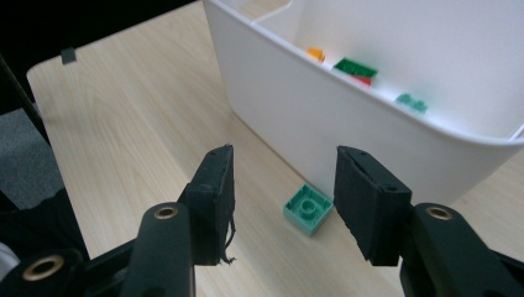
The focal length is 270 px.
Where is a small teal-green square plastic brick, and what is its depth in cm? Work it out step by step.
Position in the image: (308, 207)
Edges: (294, 224), (319, 193)
Size in pixels = sqrt((319 - 294)^2 + (224 - 193)^2) = 40 px
True size: about 3.5 cm
Depth = focal length * true size / size in pixels = 270 * 3.5 / 40 = 23.6 cm
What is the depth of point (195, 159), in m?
0.298
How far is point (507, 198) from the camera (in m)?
0.248
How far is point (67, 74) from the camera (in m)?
0.412
